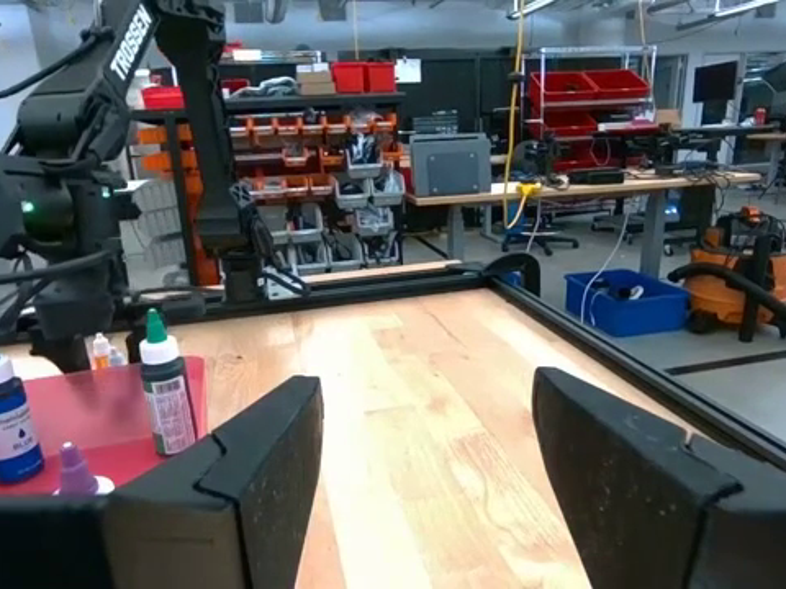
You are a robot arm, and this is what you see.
Tool tip moves 0.1 m along its heading. Still short of the larger blue-labelled bottle seen at (4,424) afterwards?
A) No
B) Yes
=> B) Yes
Should the gripper go up or down in the onboard camera view so it's aimed squarely at the larger blue-labelled bottle seen at (4,424)?
A) up
B) down
=> B) down
How much lateral travel brings the tool tip in line with the larger blue-labelled bottle seen at (4,424)?
A) right 0.288 m
B) left 0.288 m
=> B) left 0.288 m
